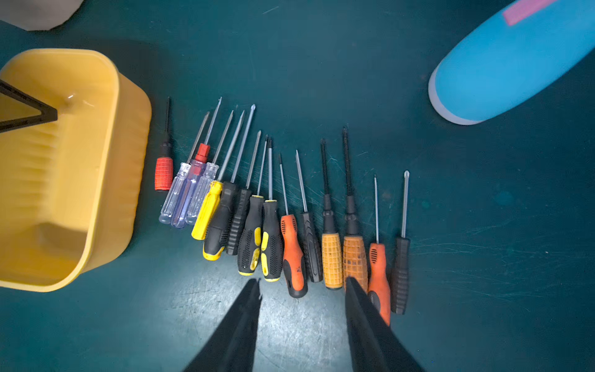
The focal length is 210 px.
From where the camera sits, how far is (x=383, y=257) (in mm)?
233

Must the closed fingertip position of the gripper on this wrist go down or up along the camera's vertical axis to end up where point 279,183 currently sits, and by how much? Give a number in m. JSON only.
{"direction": "up", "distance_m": 0.047}

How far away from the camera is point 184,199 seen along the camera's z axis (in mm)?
262

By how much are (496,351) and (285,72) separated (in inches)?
15.30

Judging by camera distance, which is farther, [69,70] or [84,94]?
[84,94]

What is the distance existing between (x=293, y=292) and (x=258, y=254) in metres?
0.056

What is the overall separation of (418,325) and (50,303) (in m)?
0.467

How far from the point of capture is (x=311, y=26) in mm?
285

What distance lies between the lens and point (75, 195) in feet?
0.946

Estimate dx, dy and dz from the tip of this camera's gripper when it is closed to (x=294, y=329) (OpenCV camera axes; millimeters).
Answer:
(-3, 114, 151)

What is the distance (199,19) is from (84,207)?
294 mm

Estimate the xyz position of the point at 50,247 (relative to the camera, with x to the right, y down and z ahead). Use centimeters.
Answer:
(-32.3, 8.2, 27.3)

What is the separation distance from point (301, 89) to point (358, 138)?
96 mm

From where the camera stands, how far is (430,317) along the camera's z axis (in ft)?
0.769

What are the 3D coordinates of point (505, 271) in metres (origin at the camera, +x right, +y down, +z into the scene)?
(0.234, 0.095, 0.232)

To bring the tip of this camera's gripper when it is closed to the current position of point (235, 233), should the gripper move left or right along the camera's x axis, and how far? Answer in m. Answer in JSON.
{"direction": "left", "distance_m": 0.073}

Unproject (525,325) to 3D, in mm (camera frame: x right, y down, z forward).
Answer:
(247, 147, 225)

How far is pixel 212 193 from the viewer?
26.0 centimetres

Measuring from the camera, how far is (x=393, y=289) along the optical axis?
23.1 centimetres

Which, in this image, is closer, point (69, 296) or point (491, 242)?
point (491, 242)

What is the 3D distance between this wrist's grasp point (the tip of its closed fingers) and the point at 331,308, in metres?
0.181

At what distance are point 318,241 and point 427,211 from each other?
0.134 m

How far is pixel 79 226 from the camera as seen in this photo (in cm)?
28.3

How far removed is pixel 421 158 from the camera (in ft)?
0.832
